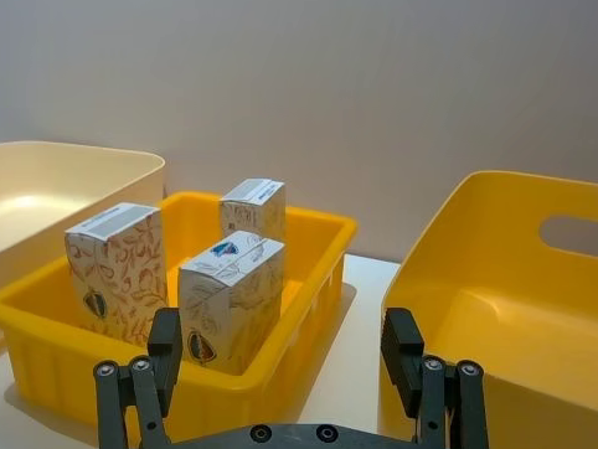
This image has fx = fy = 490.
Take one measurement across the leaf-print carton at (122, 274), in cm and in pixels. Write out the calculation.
Physical size: about 6.7 cm
Edges: (73, 279), (165, 271)
Size in pixels = sqrt((165 - 73)^2 + (279 - 271)^2) = 92 px
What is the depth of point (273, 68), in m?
0.492
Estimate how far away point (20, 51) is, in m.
0.609
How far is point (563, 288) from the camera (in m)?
0.404
